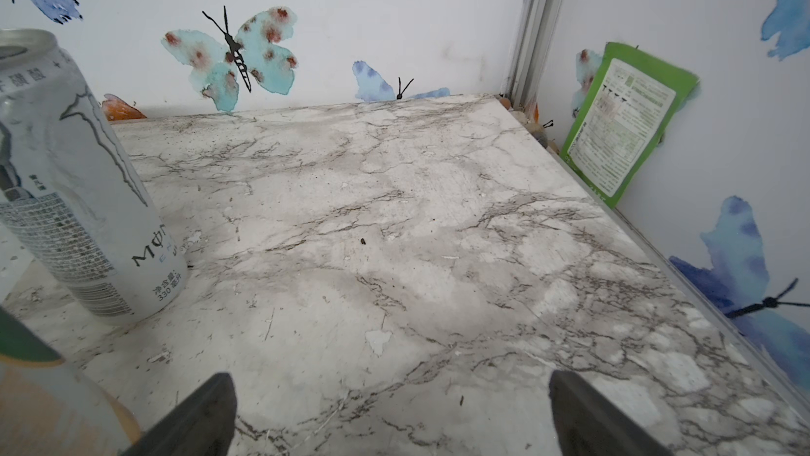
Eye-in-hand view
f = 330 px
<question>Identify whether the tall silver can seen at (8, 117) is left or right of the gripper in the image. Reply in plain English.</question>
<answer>In this image, the tall silver can seen at (8, 117) sits on the gripper's left.</answer>
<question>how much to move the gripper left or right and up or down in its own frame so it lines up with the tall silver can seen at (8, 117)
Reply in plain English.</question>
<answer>In the gripper's own frame, pointing the fingers straight at the tall silver can seen at (8, 117) calls for a shift of 0.145m to the left and 0.060m up.</answer>
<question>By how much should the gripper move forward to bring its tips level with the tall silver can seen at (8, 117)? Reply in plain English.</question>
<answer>Counting only the direction the gripper points, the tall silver can seen at (8, 117) is ahead of the jaw tips by 0.063m.</answer>
